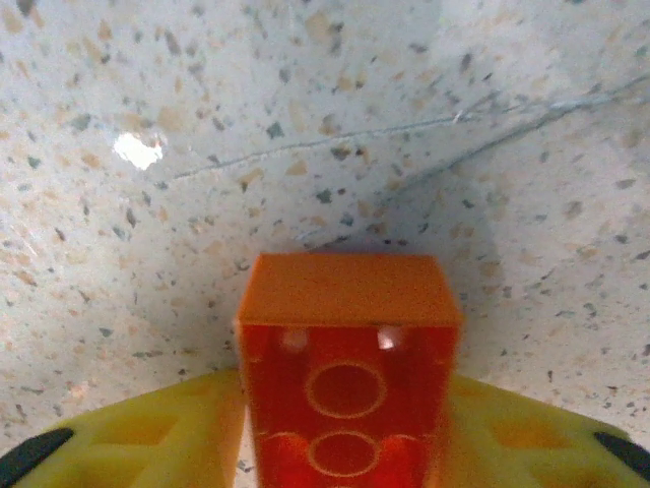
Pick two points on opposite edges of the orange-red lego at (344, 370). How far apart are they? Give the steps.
Physical span ≈ 3.4 cm
Opposite edges: (243, 370), (451, 370)
Span in the image = 451 − 243 = 208 px
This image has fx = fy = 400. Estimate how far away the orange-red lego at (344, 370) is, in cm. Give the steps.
Depth = focal length × physical span / span in the image = 400 × 3.4 / 208 = 6.5 cm
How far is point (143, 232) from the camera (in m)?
0.075
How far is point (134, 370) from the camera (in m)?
0.091
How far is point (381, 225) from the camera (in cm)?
7.3
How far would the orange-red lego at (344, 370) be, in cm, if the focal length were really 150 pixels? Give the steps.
Depth = focal length × physical span / span in the image = 150 × 3.4 / 208 = 2.5 cm
